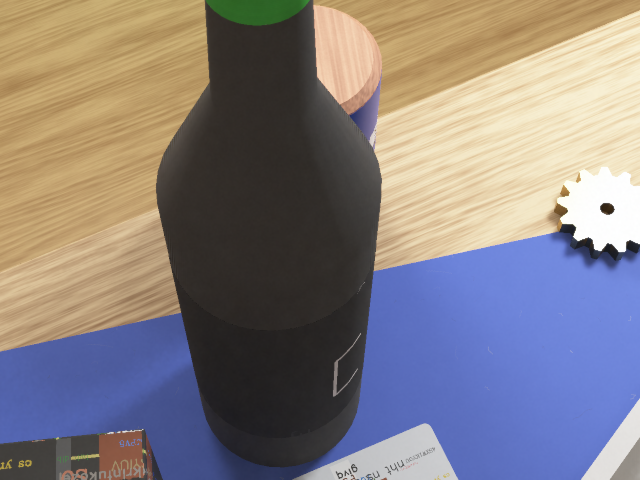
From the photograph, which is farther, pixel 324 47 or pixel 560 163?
pixel 560 163

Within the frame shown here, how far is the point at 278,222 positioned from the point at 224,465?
21.0cm

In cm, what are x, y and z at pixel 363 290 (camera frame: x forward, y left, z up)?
(40.8, -1.6, -1.8)

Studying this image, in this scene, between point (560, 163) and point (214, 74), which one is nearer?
point (214, 74)

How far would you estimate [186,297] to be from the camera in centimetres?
40.3

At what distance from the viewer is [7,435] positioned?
529mm

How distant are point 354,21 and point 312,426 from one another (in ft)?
0.584

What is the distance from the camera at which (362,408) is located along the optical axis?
0.537 meters

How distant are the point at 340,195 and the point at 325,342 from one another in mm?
80

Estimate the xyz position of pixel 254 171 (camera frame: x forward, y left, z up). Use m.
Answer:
(0.335, 0.019, 0.020)

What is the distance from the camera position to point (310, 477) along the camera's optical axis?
52.0cm

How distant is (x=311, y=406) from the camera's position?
0.463m

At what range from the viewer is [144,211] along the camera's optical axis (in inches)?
54.81

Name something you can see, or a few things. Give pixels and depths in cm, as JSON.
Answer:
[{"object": "gear", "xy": [590, 218], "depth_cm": 57.9}]

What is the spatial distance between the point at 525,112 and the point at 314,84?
1.055 ft

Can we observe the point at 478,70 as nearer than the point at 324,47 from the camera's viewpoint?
No

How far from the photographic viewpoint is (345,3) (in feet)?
5.118

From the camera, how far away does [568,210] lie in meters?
0.582
